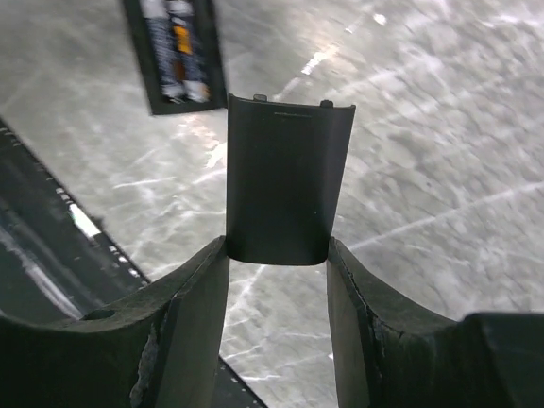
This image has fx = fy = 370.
Question: camera to the surface at <138, 137> distance pls
Report lengths in mm. Roughly is fine. Answer in a sentence.
Answer: It's about 282mm away.

Question: Give me the range from the camera to the surface at <345, 118>. Report lengths in mm. Roughly is fine. Tell me briefly.
Answer: Roughly 114mm.

Question: Tell me how far into the scene the surface at <290, 169> sits, measured from the camera. Report lengths in mm. Roughly is fine. Answer in a sentence.
Answer: The surface at <290, 169> sits about 119mm away.

Question: distance camera the surface at <159, 331>
Report lengths in mm. Roughly is fine. Tell me briefly.
Answer: Close to 74mm.

Question: The surface at <281, 279> — depth? Report lengths in mm. Roughly is fine. Tell me briefly.
Answer: Looks like 281mm.

Question: What's the distance from my viewpoint to the surface at <508, 42>? Report lengths in mm. Roughly is fine. Answer in a sentence.
Answer: That's 229mm.

Question: Could you estimate how far the surface at <240, 266> is from the camera? Report lengths in mm. Roughly is fine. Tell me briefly.
Answer: 285mm from the camera.

